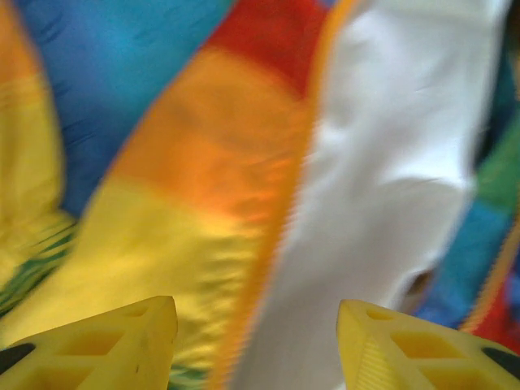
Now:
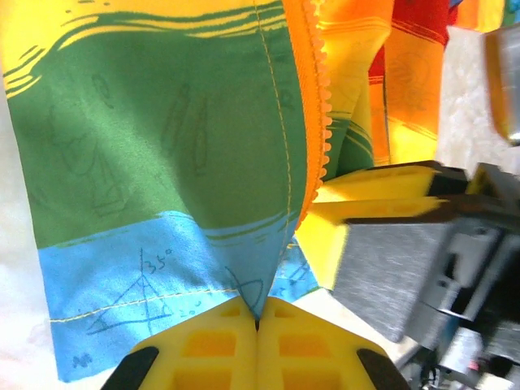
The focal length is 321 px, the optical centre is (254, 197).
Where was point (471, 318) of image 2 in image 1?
out of view
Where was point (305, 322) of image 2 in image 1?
on the gripper
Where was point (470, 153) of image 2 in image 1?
out of view
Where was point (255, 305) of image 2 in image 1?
on the gripper
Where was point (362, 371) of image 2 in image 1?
on the gripper
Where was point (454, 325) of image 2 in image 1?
out of view
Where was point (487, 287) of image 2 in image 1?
out of view
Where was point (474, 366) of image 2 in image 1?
out of view
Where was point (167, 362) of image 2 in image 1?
on the gripper
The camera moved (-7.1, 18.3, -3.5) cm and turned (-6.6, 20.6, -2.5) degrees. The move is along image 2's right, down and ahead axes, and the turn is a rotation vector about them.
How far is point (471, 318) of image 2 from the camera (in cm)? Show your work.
In image 1: out of view, so can't triangulate
Depth ≈ 11.0 cm
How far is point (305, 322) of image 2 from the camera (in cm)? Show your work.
In image 1: it moves with the camera, so can't triangulate
Depth ≈ 7.6 cm
